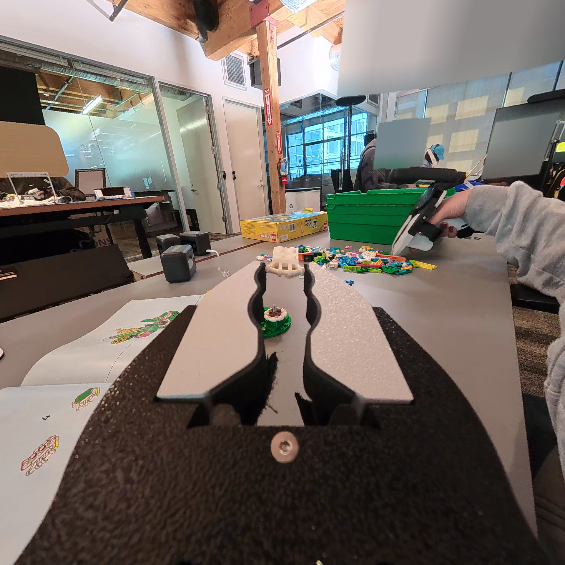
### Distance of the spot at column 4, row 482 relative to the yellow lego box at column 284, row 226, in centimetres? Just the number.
67.7

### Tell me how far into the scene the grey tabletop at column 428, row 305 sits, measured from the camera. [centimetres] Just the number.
31.8

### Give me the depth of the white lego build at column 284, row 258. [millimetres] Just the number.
147

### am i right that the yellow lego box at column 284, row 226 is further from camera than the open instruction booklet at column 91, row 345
Yes

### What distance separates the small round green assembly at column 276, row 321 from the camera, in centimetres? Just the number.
27.9

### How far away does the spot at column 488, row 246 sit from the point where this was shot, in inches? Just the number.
21.5

